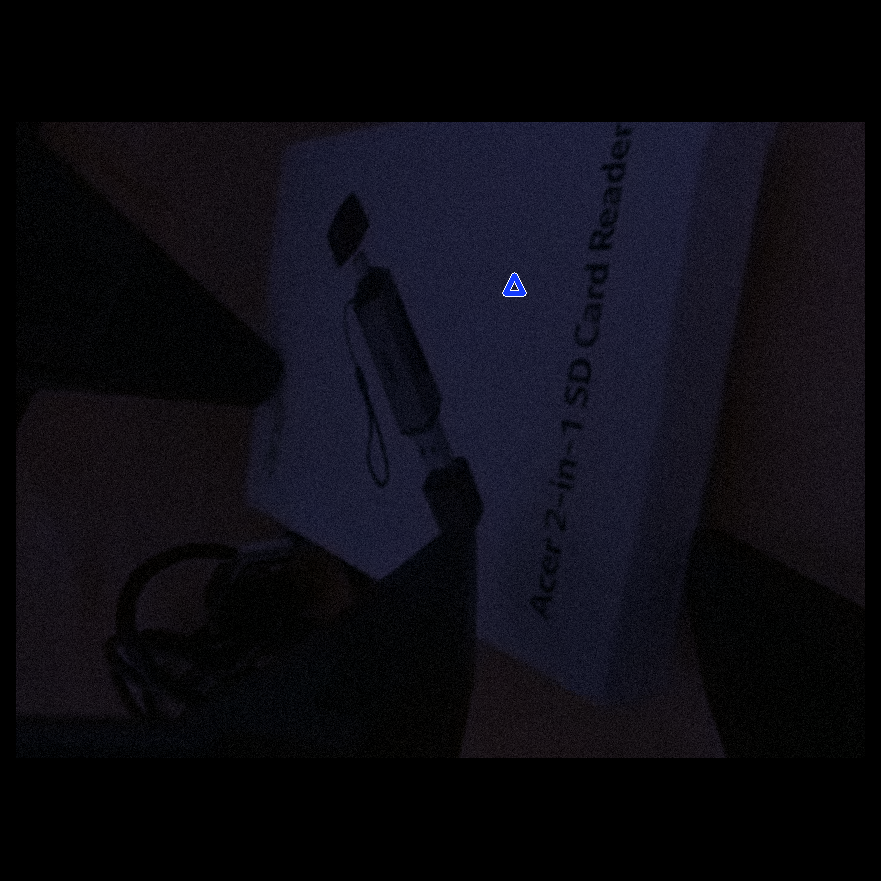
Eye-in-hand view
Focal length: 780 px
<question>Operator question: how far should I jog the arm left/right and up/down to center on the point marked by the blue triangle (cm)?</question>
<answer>Left by 0.8 centimetres and up by 3.8 centimetres</answer>
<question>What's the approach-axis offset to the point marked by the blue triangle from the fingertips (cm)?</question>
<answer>1.5 centimetres</answer>
